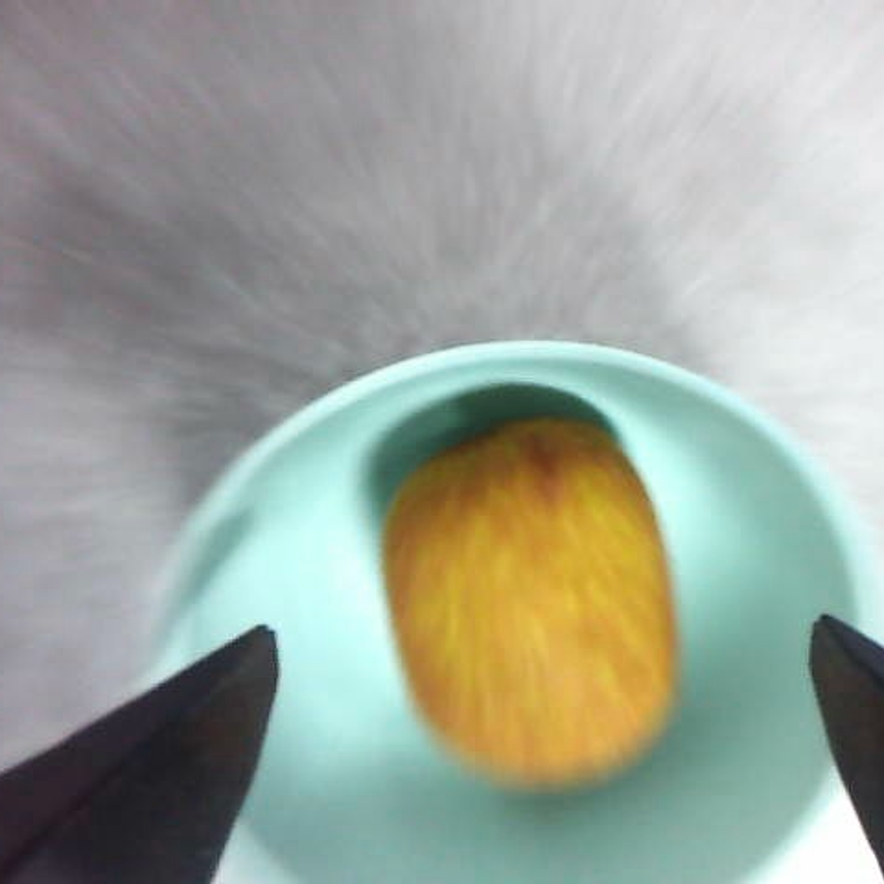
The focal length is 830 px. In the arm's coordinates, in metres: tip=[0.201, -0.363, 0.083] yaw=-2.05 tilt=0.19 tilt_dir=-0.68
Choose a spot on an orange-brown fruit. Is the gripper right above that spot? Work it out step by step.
Orange-brown fruit: pixel (533, 599)
Where the gripper would land: (549, 597)
Error right in the picture: about -0.003 m
Error up in the picture: about 0.001 m
Picture right, in the arm's axes = (cos(yaw), sin(yaw)) = (cos(-2.05), sin(-2.05)) = (-0.461, -0.887)
Picture up, in the arm's axes = (-sin(yaw), cos(yaw)) = (0.887, -0.461)
Move = error right * picture right + error up * picture up = -0.003 * (-0.461, -0.887) + 0.001 * (0.887, -0.461) = (0.002, 0.002) m
Goal = tip + move = (0.201, -0.363) + (0.002, 0.002) = (0.203, -0.361) m
Distance to move = sqrt(0.002^2 + 0.002^2) = 0.003 m
Lined up (within 0.02 m)? 0.003 < 0.02, so yes
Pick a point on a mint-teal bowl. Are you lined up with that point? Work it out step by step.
Mint-teal bowl: pixel (756, 708)
Where the gripper would land: (549, 597)
Error right in the picture: about 0.050 m
Error up in the picture: about -0.044 m
Picture right, in the arm's axes = (cos(yaw), sin(yaw)) = (cos(-2.05), sin(-2.05)) = (-0.461, -0.887)
Picture up, in the arm's axes = (-sin(yaw), cos(yaw)) = (0.887, -0.461)
Move = error right * picture right + error up * picture up = 0.050 * (-0.461, -0.887) + (-0.044) * (0.887, -0.461) = (-0.062, -0.024) m
Goal = tip + move = (0.201, -0.363) + (-0.062, -0.024) = (0.139, -0.387) m
Distance to move = sqrt((-0.062)^2 + (-0.024)^2) = 0.066 m
Lined up (within 0.02 m)? 0.066 >= 0.02, so no
